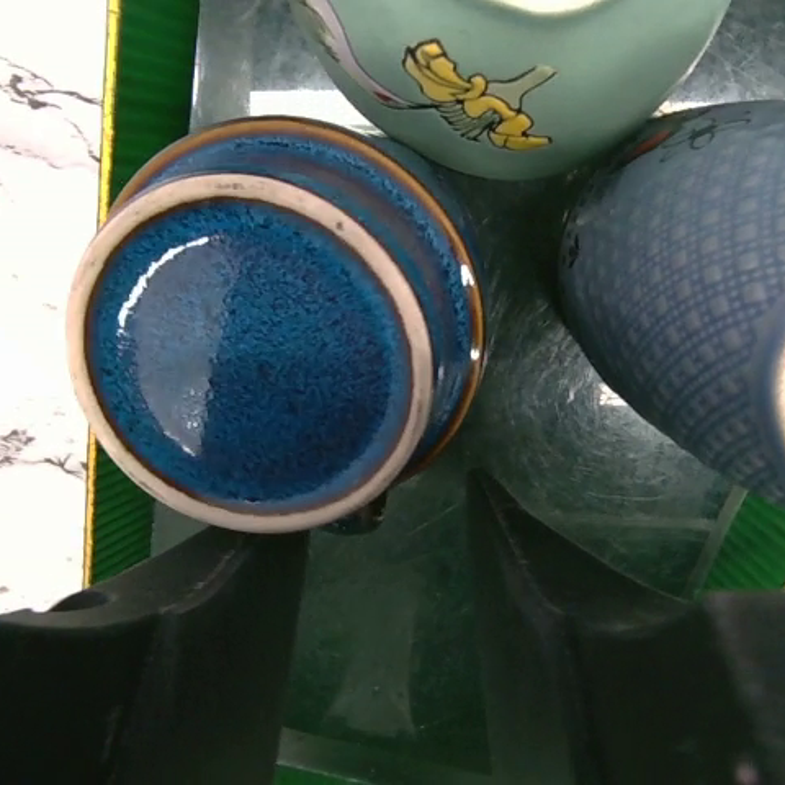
To reach the blue mug at pixel x=277, y=306, the pale green mug at pixel x=502, y=89 would have to move horizontally in the image, toward the left.
Vertical direction of the pale green mug at pixel x=502, y=89 from the blue mug at pixel x=277, y=306 in the frame: up
